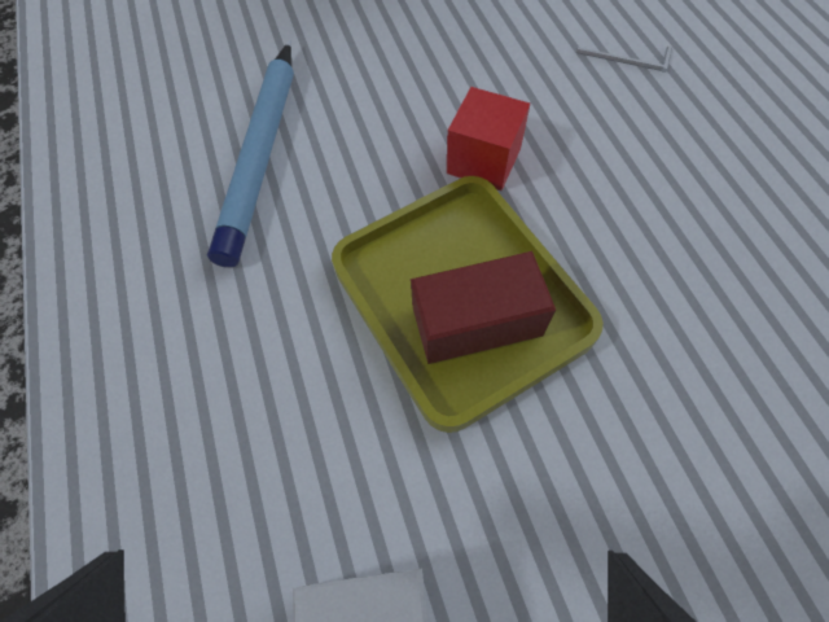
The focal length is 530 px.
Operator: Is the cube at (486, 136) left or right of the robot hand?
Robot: Should be right.
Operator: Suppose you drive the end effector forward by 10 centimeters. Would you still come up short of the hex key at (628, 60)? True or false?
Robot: true
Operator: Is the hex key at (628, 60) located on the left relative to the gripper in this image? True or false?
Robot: false
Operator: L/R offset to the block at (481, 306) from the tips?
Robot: 3.4 centimeters right, more or less.
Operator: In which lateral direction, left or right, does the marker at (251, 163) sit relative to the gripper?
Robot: Left.
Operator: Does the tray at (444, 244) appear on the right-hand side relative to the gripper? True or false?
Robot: true
